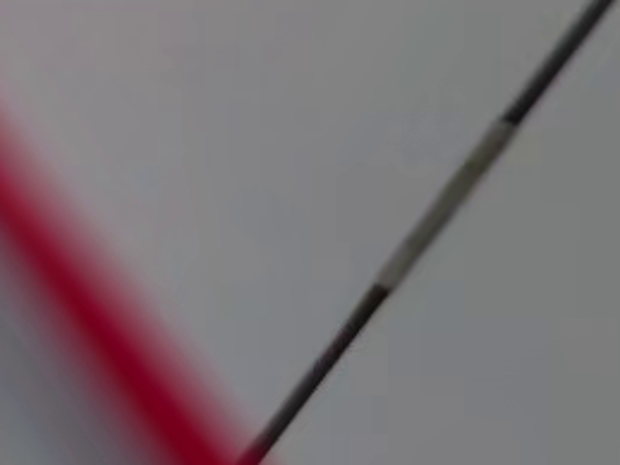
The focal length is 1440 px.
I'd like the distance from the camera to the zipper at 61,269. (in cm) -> around 30.0 centimetres
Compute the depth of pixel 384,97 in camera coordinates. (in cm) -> around 27.8 centimetres
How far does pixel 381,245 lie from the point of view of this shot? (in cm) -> around 28.1 centimetres
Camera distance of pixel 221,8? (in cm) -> around 28.4 centimetres
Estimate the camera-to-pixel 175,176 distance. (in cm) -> around 29.1 centimetres
